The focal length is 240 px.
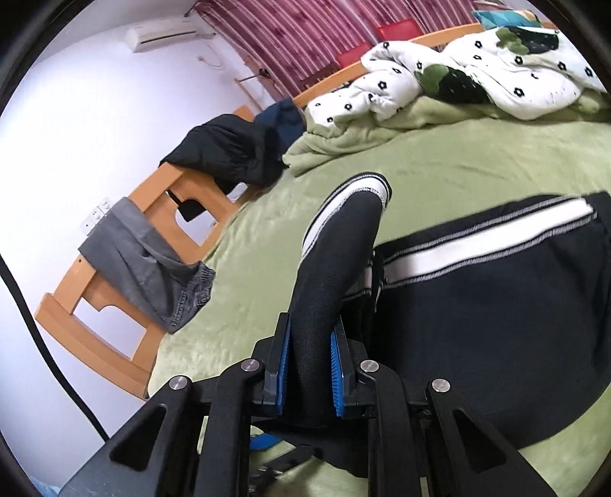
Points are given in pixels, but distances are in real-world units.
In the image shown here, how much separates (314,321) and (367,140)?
66.9 centimetres

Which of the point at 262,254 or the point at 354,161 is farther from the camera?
the point at 354,161

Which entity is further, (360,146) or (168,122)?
(168,122)

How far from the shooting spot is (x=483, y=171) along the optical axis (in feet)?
0.986

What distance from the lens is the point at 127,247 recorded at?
53.9cm

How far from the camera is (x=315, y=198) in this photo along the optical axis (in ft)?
2.017

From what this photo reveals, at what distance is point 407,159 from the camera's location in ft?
1.543

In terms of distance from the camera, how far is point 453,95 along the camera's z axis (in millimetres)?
398

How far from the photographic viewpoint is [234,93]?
176.4 cm

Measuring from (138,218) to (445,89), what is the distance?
0.952 meters

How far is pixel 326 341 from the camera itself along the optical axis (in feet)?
0.338

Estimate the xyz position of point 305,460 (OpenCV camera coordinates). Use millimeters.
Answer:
(-4, 182, 156)

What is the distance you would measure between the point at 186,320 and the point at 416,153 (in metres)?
0.727

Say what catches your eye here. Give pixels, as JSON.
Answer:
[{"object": "black pants", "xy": [477, 305]}]

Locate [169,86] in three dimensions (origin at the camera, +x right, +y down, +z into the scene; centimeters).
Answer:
(-115.3, -142.4, 126.6)

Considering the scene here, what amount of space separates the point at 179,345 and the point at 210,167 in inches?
25.50

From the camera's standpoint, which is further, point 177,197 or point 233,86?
point 233,86

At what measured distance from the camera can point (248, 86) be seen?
188.8 centimetres
